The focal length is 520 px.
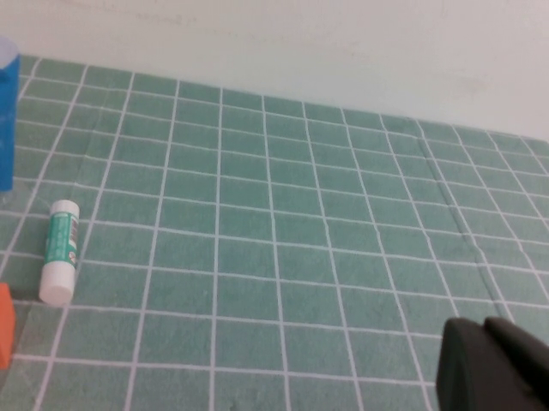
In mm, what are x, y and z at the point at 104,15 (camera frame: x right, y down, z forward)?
(-175, -210, 557)

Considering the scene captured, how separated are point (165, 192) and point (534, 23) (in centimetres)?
46.4

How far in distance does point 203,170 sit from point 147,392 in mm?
229

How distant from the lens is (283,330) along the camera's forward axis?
37.1 centimetres

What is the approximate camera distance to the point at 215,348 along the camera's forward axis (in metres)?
0.348

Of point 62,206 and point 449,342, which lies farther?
point 62,206

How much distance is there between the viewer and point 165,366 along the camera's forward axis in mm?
331

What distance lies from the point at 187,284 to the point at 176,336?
0.149 feet

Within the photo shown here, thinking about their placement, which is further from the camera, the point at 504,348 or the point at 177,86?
the point at 177,86

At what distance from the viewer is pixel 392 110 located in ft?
2.159

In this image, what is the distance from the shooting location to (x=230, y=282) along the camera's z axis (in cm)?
39.4

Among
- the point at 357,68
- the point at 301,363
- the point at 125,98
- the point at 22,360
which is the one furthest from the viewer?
the point at 357,68

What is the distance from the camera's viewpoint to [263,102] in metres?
0.610

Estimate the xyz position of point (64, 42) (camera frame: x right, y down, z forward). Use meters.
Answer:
(-0.223, -0.187, 0.572)

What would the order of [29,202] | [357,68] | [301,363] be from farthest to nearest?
[357,68] → [29,202] → [301,363]

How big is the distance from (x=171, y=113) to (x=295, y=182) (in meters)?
0.155

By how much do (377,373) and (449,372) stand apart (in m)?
0.270

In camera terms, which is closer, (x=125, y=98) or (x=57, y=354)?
(x=57, y=354)

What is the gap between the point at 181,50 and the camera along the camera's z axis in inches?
23.10

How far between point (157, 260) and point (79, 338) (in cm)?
8.4

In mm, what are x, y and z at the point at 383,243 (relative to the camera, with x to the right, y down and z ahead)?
(104, 28, 468)

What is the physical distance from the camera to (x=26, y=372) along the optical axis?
1.011 feet

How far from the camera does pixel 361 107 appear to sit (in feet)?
2.138
